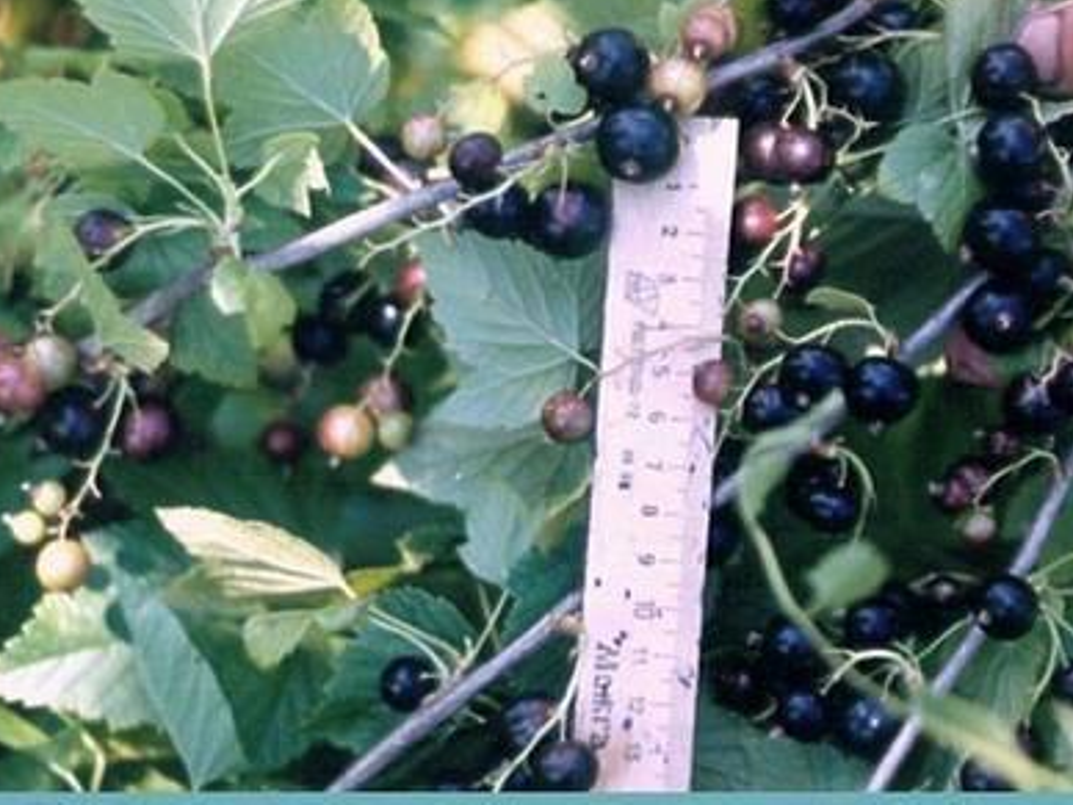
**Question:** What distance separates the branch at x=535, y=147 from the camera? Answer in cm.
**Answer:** 67.7 cm.

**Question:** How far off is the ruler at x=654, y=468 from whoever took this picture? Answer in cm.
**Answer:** 66.9 cm.

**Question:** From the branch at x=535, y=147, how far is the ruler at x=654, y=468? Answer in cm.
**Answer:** 7.2 cm.

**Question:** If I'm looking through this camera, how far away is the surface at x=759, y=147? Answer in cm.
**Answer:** 68.0 cm.

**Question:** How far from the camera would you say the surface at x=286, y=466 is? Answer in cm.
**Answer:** 78.8 cm.

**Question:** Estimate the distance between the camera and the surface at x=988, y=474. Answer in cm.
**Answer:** 69.4 cm.

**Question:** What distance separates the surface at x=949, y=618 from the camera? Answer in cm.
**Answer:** 68.8 cm.

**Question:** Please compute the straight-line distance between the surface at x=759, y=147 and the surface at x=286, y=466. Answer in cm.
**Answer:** 17.6 cm.

